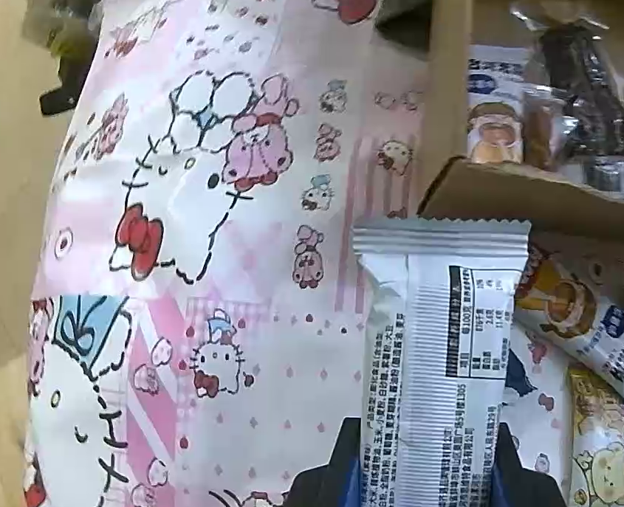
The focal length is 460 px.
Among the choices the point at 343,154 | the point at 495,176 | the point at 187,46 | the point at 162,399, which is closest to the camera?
the point at 495,176

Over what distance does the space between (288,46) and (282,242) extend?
0.464 ft

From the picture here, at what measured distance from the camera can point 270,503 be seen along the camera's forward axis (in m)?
0.180

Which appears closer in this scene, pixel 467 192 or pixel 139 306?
pixel 467 192

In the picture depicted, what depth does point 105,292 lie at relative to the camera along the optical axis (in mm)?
225

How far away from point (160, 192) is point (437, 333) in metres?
0.193

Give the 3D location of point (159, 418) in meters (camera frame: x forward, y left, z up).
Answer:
(0.195, 0.075, -0.072)

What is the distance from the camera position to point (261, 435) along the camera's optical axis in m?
0.191

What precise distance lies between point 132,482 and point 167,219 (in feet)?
0.433

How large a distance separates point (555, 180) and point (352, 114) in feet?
0.484

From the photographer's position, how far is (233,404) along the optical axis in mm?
197

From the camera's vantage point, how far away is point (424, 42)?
0.268m

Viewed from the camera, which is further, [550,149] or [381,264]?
[550,149]

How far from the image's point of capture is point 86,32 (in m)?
0.523

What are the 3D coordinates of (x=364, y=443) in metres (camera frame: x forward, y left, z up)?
(0.095, -0.011, -0.042)

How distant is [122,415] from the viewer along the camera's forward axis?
196 millimetres

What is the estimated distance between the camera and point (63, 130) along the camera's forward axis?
63.0 centimetres

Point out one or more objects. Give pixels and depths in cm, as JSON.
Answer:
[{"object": "pink cartoon-print bed sheet", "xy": [184, 259], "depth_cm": 22.4}, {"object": "white snack bar", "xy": [438, 363], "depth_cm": 9.5}]
